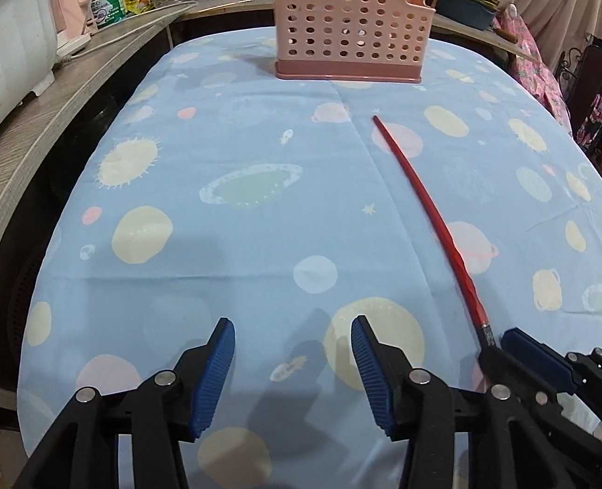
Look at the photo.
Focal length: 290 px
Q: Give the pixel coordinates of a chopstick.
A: column 443, row 234
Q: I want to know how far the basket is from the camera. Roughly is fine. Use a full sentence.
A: The range from the camera to the basket is 24 centimetres.
